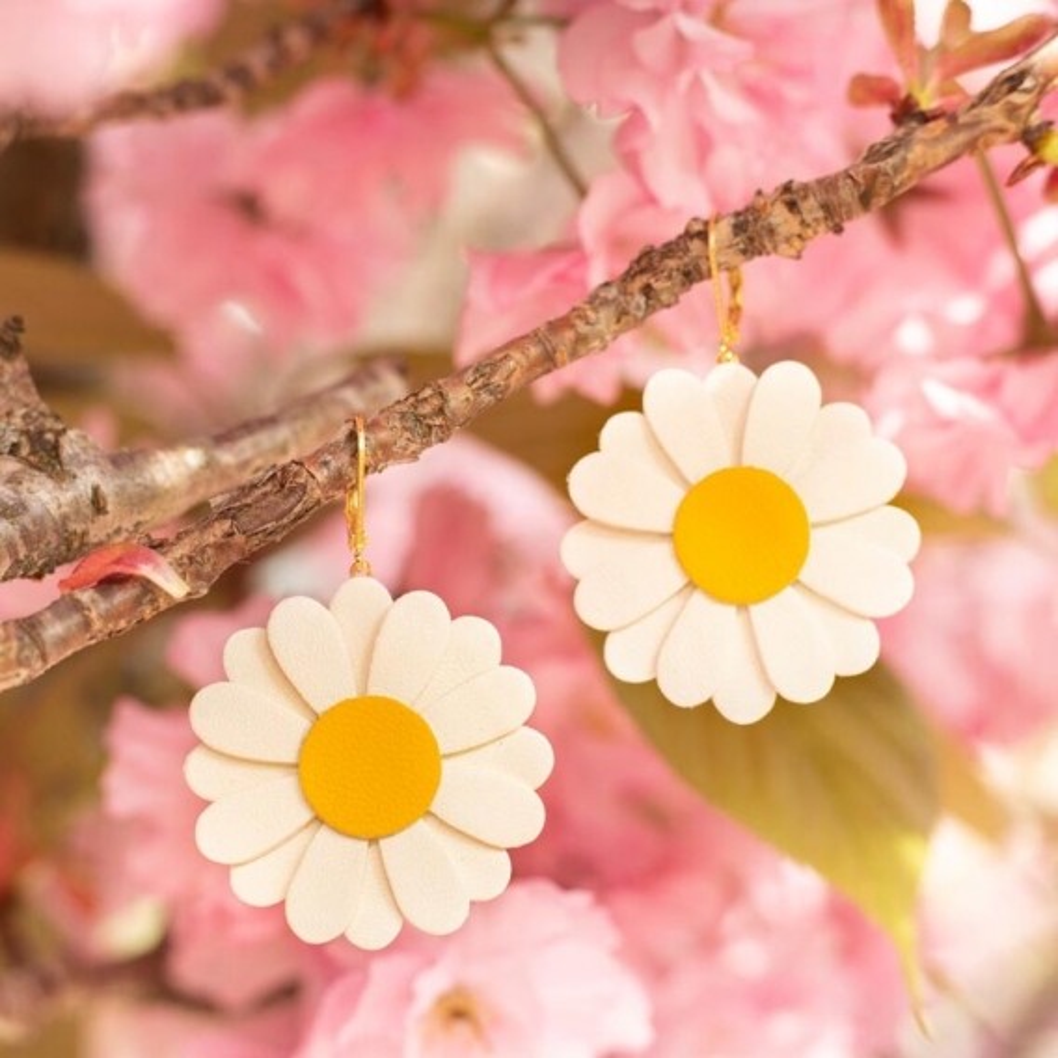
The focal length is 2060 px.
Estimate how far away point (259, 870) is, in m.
0.245
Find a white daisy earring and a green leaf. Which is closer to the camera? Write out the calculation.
White daisy earring: at (367, 760), depth ≈ 24.4 cm
Green leaf: at (820, 786), depth ≈ 32.1 cm
Compare the depths: 24.4 < 32.1
Closer: white daisy earring
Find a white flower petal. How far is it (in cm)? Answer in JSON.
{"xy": [246, 723], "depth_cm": 24.2}
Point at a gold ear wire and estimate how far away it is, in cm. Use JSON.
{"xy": [358, 505], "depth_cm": 24.3}
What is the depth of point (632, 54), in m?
0.290
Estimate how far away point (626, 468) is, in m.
0.254
